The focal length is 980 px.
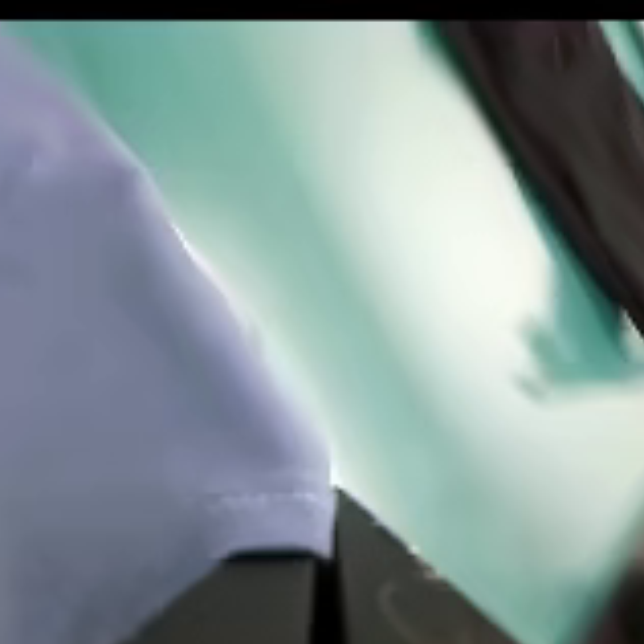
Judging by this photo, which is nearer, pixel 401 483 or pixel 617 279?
pixel 401 483

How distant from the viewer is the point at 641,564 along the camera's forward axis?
0.778 m

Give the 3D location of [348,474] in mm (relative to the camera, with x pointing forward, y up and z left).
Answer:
(617, -97, -17)

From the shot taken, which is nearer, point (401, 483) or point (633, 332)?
point (401, 483)

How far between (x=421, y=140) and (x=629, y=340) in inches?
10.89

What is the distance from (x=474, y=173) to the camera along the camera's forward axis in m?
0.839

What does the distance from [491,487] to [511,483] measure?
0.023m

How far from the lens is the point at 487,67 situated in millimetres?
905

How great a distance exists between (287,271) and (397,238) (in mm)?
124

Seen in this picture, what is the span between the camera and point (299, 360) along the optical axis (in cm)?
62.7

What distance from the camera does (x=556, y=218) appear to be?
0.898 meters

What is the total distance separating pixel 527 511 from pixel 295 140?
0.318 metres

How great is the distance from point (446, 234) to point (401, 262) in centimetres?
6.9

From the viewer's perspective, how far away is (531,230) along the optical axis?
0.864 m

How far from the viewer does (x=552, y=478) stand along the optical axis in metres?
0.747

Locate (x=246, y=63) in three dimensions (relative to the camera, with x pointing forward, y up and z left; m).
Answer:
(0.697, 0.181, 0.053)

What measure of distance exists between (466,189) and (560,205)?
129 mm

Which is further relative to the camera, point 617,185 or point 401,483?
point 617,185

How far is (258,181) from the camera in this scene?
66.4cm

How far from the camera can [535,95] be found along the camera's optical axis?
0.939m

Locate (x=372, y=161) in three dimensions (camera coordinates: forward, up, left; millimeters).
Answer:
(754, 122, -39)
